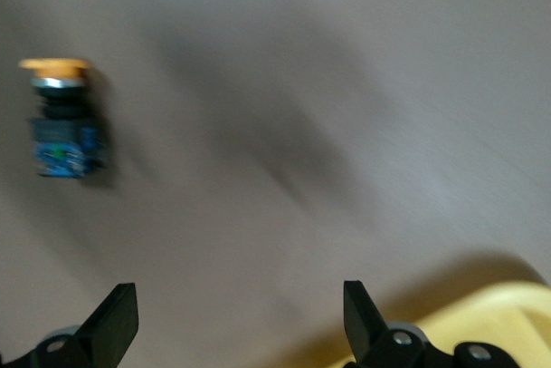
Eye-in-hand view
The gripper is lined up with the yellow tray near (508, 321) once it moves 16.7 cm right and 4.9 cm down.
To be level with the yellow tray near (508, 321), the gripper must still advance 5.0 cm.
